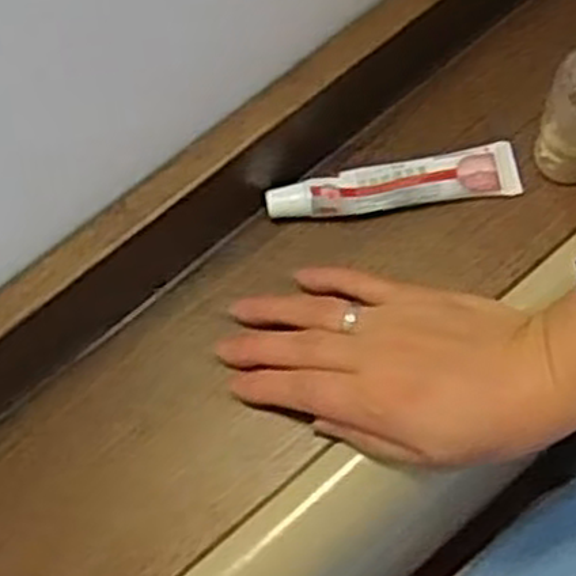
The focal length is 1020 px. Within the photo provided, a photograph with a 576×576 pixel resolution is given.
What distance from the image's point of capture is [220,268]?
51.1 centimetres

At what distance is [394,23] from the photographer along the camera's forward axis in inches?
19.00

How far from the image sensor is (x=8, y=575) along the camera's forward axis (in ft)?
1.557

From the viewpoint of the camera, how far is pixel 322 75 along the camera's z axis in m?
0.478

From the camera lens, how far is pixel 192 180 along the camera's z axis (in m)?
0.466

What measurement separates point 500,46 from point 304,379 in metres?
0.213

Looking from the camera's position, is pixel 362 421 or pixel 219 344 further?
pixel 219 344

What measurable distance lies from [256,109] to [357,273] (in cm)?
9.0

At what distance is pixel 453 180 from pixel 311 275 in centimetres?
8.7

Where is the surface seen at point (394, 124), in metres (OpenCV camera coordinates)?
(0.056, -0.086, 0.533)

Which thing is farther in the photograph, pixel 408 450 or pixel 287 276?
pixel 287 276

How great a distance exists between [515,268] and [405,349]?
8.2cm

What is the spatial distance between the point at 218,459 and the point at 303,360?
6.1 centimetres

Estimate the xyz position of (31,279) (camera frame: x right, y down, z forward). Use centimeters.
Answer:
(-11.2, -0.4, 45.6)

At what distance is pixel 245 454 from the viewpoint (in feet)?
1.568

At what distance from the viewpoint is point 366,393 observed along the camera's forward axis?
44.5cm

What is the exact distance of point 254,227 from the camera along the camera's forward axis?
1.689 feet

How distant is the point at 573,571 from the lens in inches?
24.04

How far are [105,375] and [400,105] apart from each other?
0.669 ft

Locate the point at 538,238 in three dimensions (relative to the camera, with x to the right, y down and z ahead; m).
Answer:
(0.124, -0.025, 0.498)
